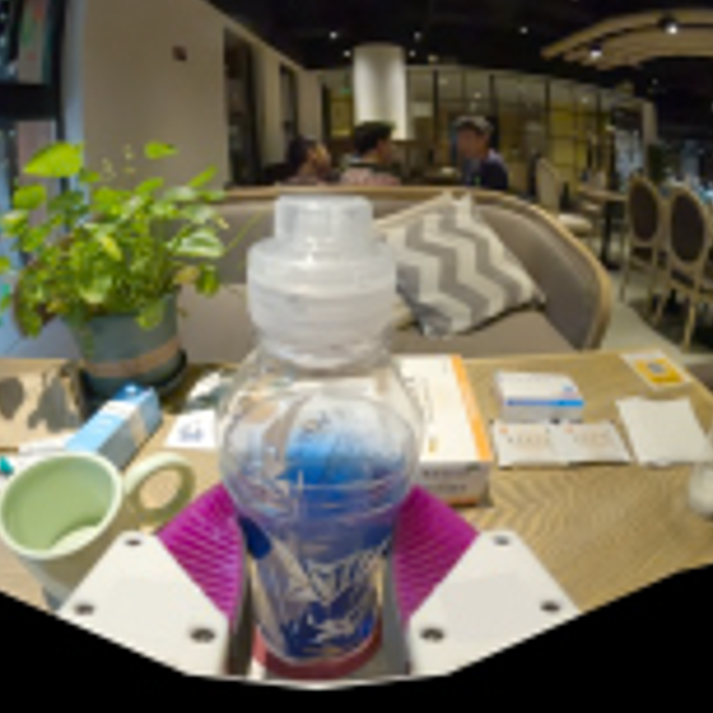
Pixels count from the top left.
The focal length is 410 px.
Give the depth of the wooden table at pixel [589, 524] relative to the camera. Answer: ~0.27 meters.
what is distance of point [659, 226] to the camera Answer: ~2.13 meters.
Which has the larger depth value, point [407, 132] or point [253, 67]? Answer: Point [407, 132].
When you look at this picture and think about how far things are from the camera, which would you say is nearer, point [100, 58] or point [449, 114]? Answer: Point [100, 58].
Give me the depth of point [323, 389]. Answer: ~0.10 meters.
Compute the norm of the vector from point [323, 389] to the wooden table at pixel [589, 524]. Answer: ~0.30 meters.
